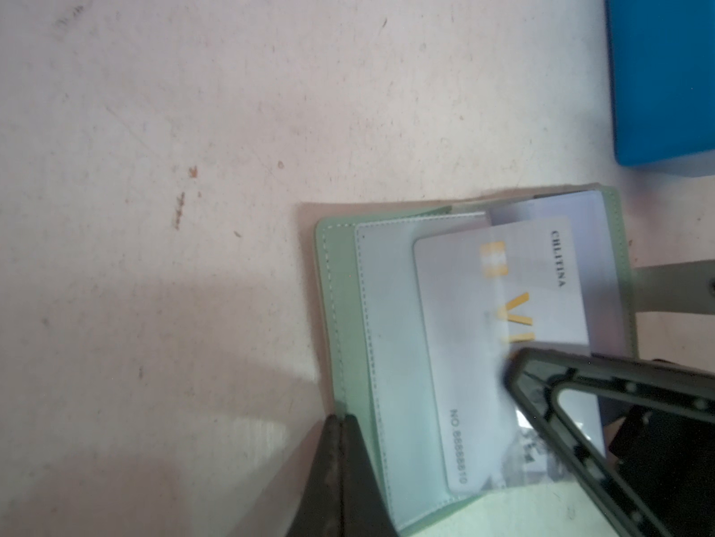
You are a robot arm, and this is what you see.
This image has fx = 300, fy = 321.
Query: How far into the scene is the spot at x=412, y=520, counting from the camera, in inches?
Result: 4.0 in
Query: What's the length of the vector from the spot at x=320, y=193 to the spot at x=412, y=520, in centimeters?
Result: 10.6 cm
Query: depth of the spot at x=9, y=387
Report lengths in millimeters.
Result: 66 mm
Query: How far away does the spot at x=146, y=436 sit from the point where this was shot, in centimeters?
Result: 7.8 cm
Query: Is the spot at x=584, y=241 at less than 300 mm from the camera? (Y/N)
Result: Y
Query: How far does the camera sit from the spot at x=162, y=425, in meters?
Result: 0.079 m
